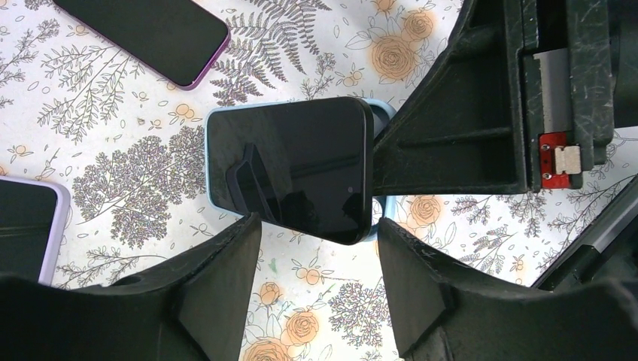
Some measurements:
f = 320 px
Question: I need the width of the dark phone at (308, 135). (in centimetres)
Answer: Roughly 6.6 cm.

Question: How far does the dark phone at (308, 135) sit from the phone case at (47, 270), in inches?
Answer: Roughly 10.0 in.

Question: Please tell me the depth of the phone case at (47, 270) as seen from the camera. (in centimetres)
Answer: Roughly 25.9 cm.

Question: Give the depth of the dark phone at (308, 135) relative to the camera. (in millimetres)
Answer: Roughly 160 mm.

